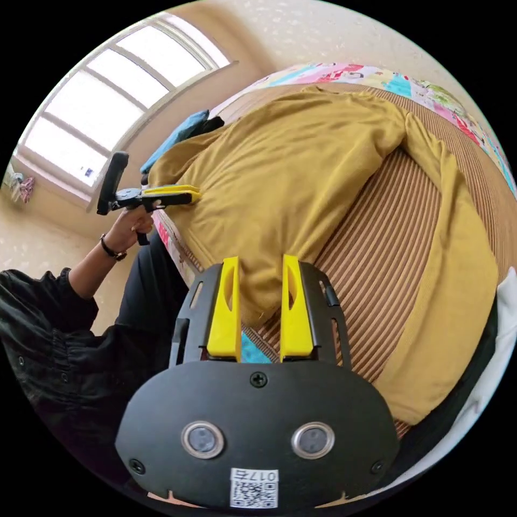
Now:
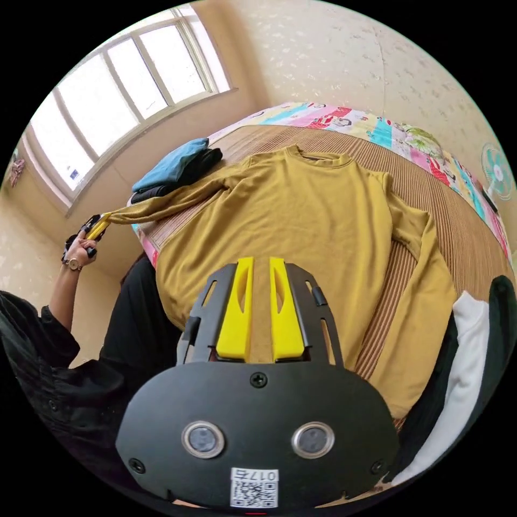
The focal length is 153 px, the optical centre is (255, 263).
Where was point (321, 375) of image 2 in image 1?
on the gripper
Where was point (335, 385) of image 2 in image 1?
on the gripper
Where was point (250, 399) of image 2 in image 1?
on the gripper
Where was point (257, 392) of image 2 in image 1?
on the gripper
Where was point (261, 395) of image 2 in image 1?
on the gripper
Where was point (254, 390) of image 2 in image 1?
on the gripper
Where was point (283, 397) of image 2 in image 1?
on the gripper
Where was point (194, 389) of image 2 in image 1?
on the gripper
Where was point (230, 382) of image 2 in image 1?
on the gripper
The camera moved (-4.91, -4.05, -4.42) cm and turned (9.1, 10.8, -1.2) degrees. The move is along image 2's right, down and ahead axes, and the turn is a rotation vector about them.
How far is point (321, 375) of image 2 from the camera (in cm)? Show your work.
Match in image 1: it moves with the camera, so can't triangulate
Depth ~ 4.4 cm
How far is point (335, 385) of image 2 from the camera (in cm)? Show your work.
Match in image 1: it moves with the camera, so can't triangulate
Depth ~ 4.0 cm
